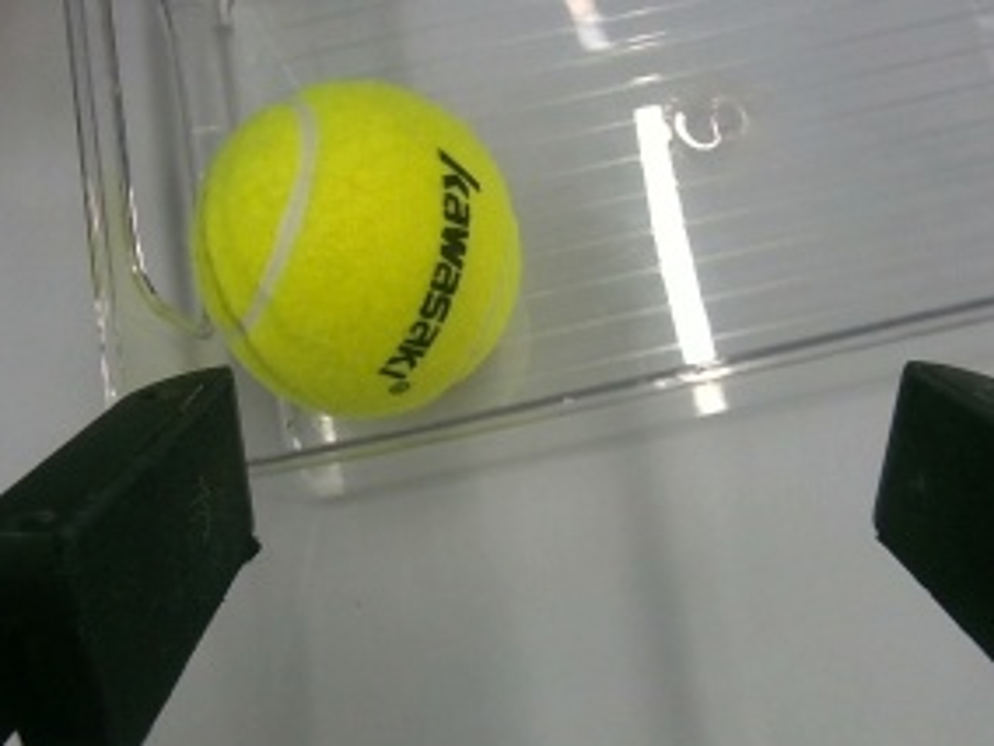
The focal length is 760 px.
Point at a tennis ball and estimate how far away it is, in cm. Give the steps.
Location: (355, 225)
Edges: (284, 104), (431, 398)
Apparent span = sqrt((431 - 284)^2 + (398 - 104)^2) = 329 px
Physical span: about 6.1 cm
Distance = focal length * physical span / apparent span = 760 * 6.1 / 329 = 14.1 cm
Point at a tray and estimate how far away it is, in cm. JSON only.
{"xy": [824, 180], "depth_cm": 20.1}
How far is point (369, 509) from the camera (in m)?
0.193
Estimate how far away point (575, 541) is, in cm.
18.9
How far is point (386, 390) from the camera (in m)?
0.148
